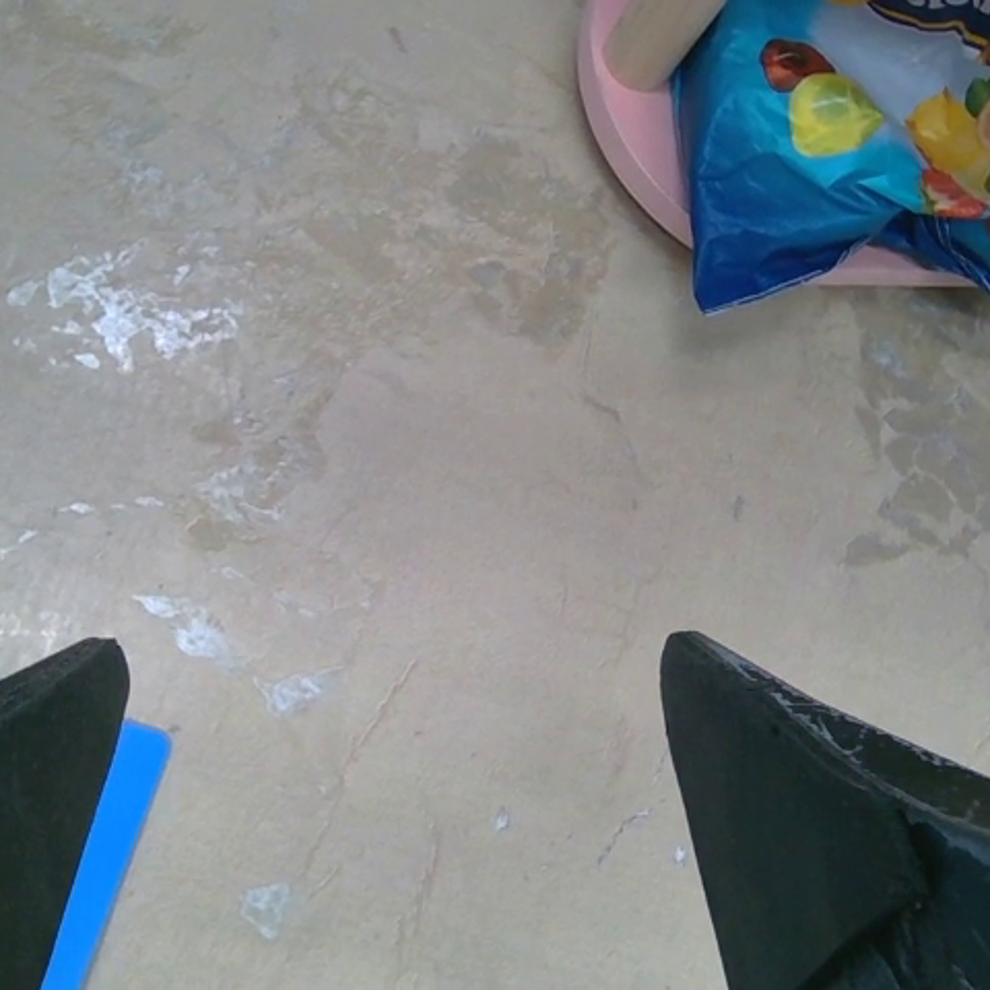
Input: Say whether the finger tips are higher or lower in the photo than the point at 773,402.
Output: lower
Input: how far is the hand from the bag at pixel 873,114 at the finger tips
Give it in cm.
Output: 29.2
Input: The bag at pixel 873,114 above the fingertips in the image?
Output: yes
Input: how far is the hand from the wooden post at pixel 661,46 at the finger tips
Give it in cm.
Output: 28.6
